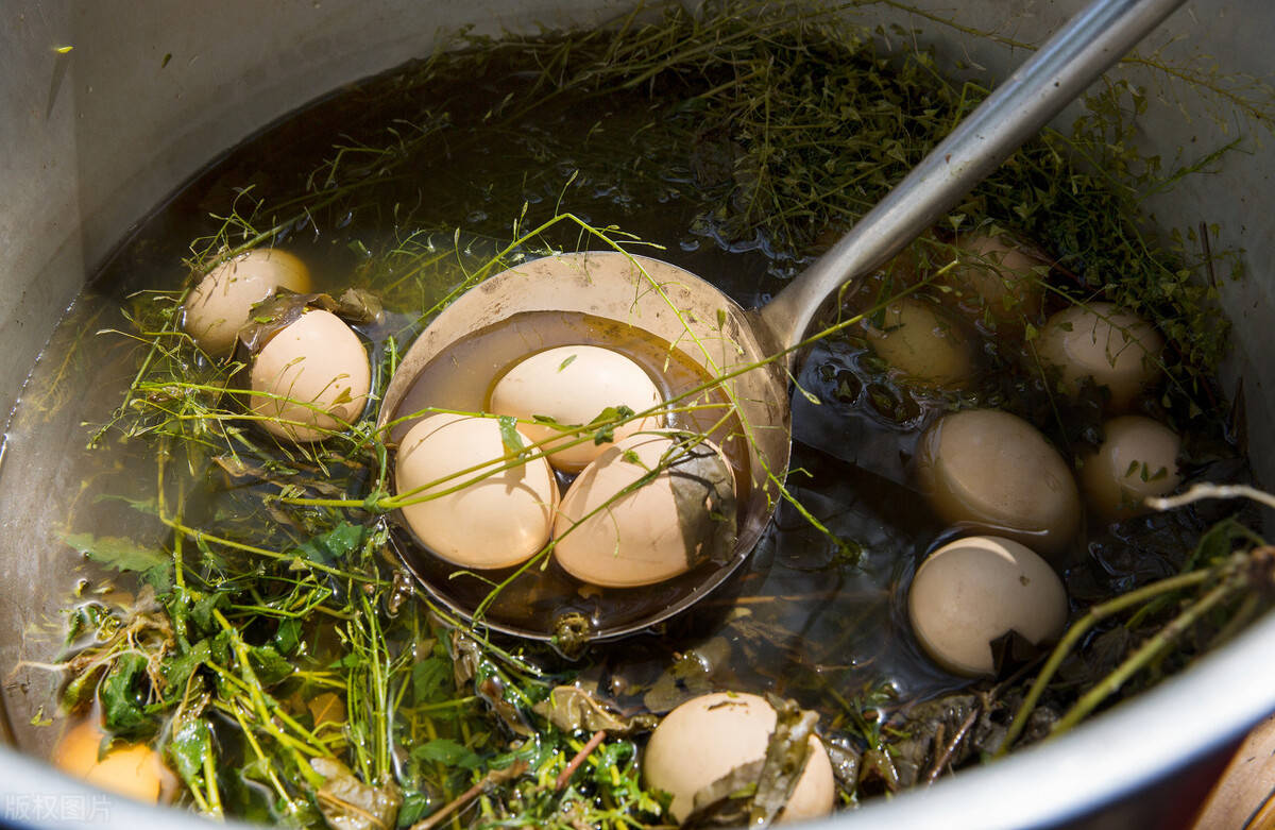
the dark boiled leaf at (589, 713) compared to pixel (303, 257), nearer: the dark boiled leaf at (589, 713)
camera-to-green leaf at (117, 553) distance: 15 inches
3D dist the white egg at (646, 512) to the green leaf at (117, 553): 7 inches
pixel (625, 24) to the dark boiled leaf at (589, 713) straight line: 11 inches
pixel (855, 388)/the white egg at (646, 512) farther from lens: pixel (855, 388)
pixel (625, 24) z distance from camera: 18 inches
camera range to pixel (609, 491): 13 inches
